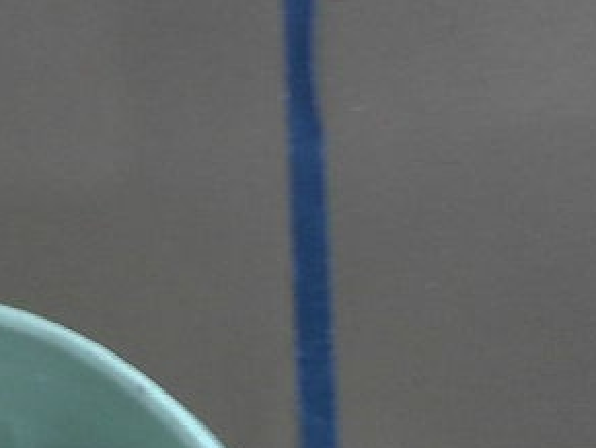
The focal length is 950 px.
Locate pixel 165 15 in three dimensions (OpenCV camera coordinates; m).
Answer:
(-0.037, -0.059, 0.265)

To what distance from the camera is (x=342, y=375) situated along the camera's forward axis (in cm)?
24.0

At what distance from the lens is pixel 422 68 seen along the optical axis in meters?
0.250

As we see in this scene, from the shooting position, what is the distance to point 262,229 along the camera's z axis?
0.250 metres

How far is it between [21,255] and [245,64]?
81 mm

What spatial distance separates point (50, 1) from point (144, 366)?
11.0cm

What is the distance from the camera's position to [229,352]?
246mm

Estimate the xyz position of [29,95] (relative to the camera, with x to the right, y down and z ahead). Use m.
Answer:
(-0.077, -0.037, 0.268)

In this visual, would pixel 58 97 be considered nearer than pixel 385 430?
No

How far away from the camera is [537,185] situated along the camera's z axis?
0.241 metres

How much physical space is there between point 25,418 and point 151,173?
8.1 cm

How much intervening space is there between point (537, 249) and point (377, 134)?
5.0cm

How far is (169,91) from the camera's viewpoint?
26.1cm

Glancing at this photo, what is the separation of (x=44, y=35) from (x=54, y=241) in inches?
2.39

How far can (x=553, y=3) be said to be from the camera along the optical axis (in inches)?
9.76

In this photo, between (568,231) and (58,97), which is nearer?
(568,231)

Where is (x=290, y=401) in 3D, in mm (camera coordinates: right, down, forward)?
(-2, 45, 241)

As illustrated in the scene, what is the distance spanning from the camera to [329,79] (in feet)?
0.833

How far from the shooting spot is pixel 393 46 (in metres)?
0.253

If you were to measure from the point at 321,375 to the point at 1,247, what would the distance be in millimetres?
96
